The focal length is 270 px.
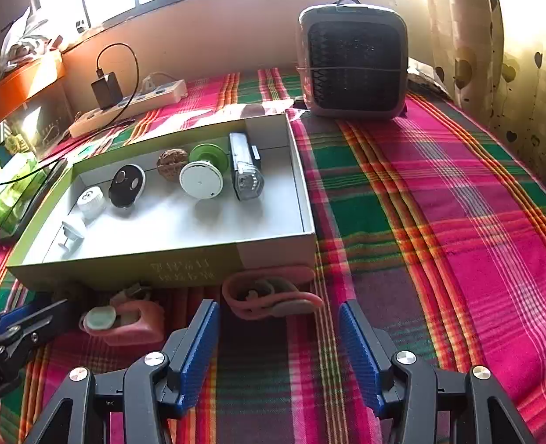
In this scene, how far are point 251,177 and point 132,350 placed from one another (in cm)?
13.5

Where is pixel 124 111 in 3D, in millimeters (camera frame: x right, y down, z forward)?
(-265, -201, 402)

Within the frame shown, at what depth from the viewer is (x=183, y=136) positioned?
232 mm

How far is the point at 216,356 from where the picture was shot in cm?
12.3

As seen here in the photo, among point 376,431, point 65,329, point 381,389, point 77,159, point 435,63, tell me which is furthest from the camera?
point 435,63

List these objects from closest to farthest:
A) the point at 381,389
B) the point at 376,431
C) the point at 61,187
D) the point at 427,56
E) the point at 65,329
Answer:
the point at 381,389, the point at 376,431, the point at 65,329, the point at 61,187, the point at 427,56

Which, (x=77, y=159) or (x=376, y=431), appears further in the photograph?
(x=77, y=159)

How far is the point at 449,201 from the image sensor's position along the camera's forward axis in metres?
0.178

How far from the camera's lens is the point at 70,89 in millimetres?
482

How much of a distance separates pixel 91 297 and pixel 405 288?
19.4cm

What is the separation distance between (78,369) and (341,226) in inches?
6.38

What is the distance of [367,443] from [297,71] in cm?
53.6

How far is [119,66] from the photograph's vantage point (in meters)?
0.479

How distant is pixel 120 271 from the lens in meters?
0.136

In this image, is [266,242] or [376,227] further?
[376,227]

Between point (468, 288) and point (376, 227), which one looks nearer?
point (468, 288)

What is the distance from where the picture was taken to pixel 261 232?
17.5 cm

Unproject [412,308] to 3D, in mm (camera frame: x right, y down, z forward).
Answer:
(76, 46, 127)

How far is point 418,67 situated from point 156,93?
0.437 metres

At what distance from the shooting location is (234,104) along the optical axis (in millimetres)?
349

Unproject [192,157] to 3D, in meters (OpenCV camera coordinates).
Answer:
(-0.066, -0.053, 0.210)

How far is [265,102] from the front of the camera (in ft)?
1.138

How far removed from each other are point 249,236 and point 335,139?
0.469 feet
